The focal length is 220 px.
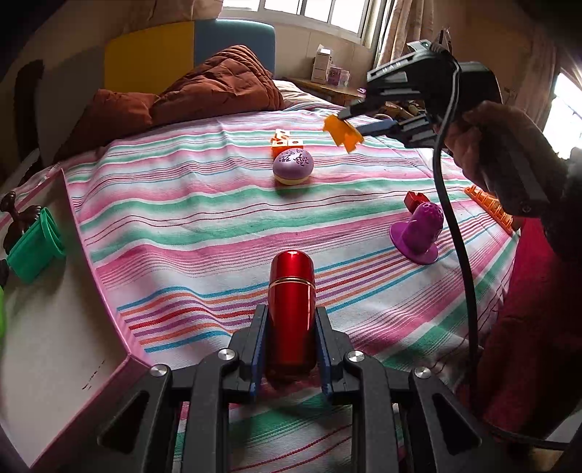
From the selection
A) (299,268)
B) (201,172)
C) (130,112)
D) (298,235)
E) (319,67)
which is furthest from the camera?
(319,67)

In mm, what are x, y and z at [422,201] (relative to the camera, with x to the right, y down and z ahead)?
(160, -64, 229)

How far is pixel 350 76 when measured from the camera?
3.809 ft

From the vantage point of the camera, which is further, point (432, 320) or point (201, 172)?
point (201, 172)

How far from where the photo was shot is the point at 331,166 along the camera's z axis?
0.279 meters

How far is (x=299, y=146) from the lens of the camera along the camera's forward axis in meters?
0.268

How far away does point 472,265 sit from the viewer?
0.187m

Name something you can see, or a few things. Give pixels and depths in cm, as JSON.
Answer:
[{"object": "striped bed", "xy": [204, 204], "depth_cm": 18.5}, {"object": "red cylinder", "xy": [291, 309], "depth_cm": 10.8}, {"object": "purple cone toy", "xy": [418, 233], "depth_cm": 17.4}, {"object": "purple egg", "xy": [293, 168], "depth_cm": 20.9}]

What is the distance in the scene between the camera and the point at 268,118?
38.6 centimetres

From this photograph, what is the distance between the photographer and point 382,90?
0.162 metres

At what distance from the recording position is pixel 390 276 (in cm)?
16.1

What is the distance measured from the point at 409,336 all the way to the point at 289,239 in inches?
4.38

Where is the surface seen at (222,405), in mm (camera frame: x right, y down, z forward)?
(-20, 46, 54)

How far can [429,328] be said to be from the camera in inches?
5.00

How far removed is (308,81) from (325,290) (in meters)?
1.223

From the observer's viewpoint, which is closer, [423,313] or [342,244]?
[423,313]

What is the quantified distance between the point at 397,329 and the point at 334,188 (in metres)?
0.166

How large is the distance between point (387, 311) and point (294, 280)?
2.80 inches
